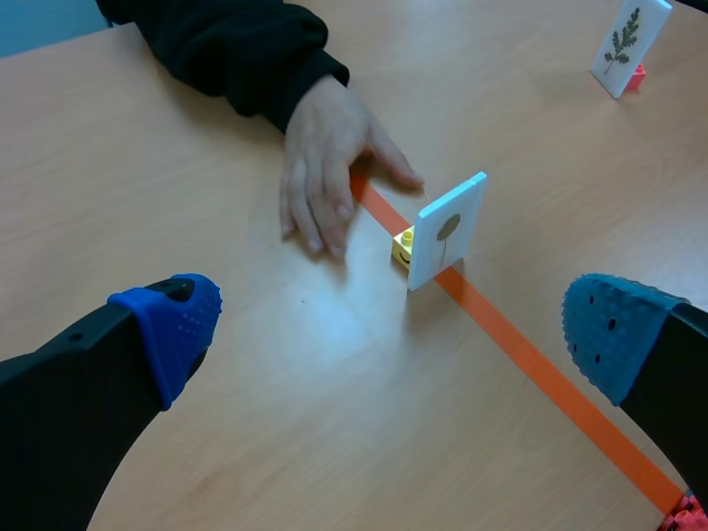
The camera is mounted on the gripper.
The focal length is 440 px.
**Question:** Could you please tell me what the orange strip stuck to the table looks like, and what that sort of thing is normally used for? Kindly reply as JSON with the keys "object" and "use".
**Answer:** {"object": "tape", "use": "marking lines or sticking things together"}

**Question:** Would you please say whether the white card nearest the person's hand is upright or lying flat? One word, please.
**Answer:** Upright

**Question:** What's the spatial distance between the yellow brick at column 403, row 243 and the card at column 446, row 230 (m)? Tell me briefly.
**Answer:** ~0.044 m

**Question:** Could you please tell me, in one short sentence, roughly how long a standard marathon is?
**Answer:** A standard marathon is about 42.2 kilometres long.

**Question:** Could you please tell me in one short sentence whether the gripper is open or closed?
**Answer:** The gripper is open.

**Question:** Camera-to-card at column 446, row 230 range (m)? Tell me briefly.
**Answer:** Depth: 0.283 m.

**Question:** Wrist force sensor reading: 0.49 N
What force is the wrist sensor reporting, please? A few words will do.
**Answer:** 0.49 N

